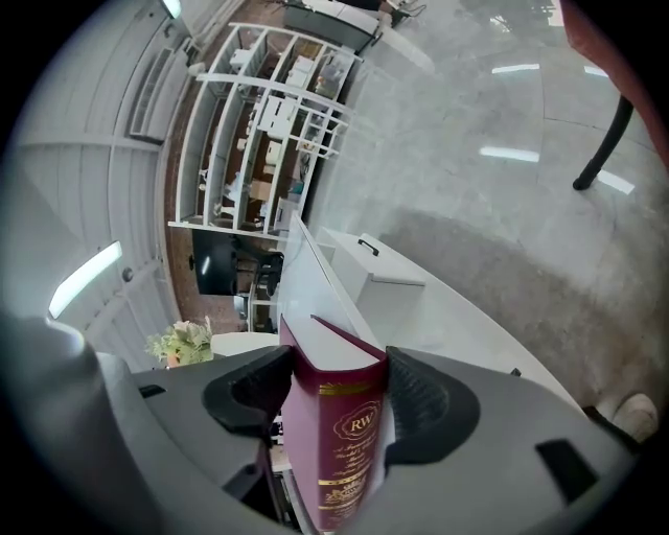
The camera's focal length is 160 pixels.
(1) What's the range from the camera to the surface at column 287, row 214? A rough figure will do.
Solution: ~80 inches
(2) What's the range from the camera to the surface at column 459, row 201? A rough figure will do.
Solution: ~17 inches
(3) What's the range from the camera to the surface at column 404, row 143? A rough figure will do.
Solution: ~26 inches
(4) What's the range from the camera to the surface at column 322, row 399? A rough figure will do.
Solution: ~3 inches
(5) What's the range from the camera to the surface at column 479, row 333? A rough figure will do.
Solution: ~11 inches
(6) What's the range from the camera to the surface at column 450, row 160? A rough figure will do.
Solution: ~17 inches
